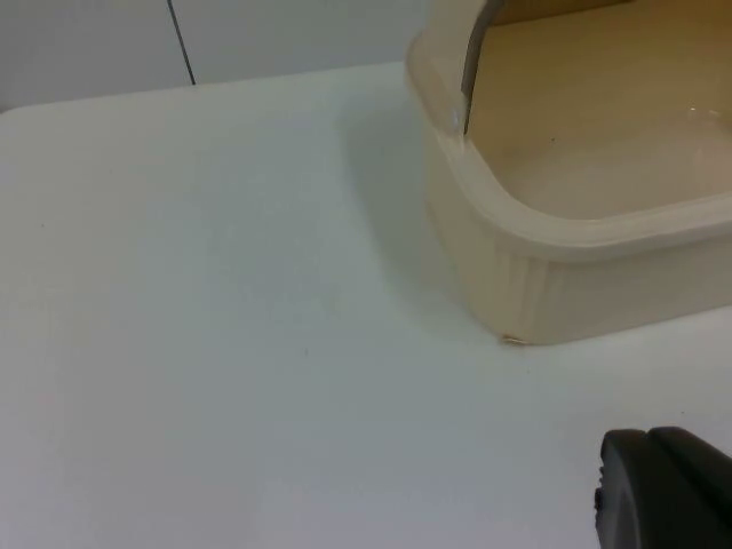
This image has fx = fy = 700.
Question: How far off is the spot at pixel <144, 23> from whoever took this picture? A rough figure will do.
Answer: 0.67 metres

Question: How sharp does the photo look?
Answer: It looks a little soft, without much fine detail.

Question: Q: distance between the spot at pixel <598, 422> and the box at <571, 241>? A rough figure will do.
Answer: 0.14 metres

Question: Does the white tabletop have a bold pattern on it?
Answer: No, it is plain, with only a few tiny specks.

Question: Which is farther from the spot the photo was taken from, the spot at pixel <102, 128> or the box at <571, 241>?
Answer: the spot at pixel <102, 128>

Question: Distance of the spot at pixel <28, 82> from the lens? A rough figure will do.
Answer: 0.70 metres

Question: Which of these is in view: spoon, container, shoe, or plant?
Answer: Container

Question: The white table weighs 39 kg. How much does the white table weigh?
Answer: 39 kg

